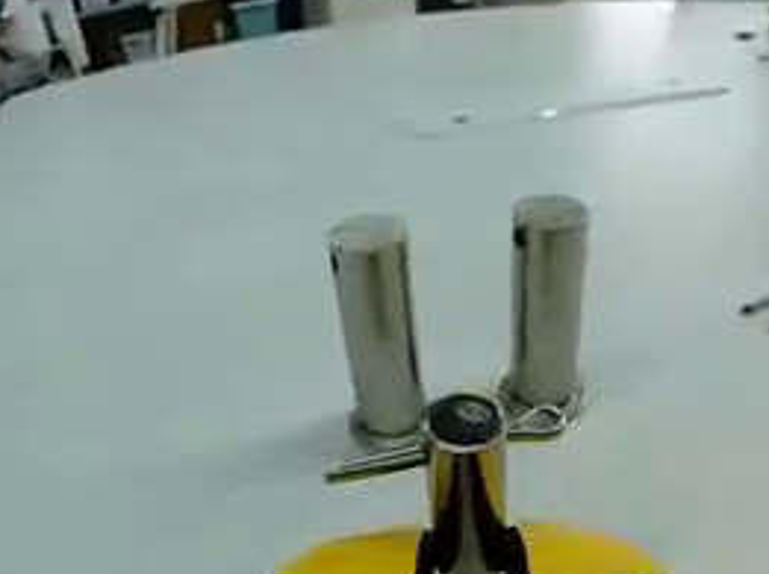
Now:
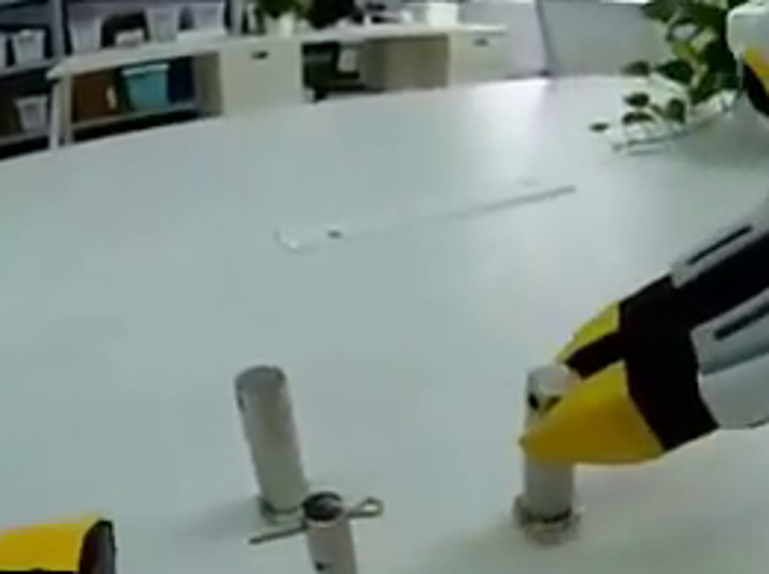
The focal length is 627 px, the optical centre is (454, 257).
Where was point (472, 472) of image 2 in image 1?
[652, 391]
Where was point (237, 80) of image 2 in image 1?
[348, 9]
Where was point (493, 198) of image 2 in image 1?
[637, 94]
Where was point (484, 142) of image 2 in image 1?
[620, 45]
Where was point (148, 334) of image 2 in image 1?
[233, 219]
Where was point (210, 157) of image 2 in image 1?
[317, 63]
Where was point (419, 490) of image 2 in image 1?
[581, 412]
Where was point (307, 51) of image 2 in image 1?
out of view
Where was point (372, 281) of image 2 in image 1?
[508, 166]
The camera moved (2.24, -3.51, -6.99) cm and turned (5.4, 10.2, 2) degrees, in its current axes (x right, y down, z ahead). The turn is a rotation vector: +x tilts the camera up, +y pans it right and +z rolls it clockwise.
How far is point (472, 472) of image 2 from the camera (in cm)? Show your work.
In image 1: (652, 391)
Lens distortion: too large to triangulate
Depth by eye ≈ 26.0 cm
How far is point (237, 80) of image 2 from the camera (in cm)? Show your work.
In image 1: (348, 9)
Lens distortion: too large to triangulate
Depth by eye ≈ 262.5 cm
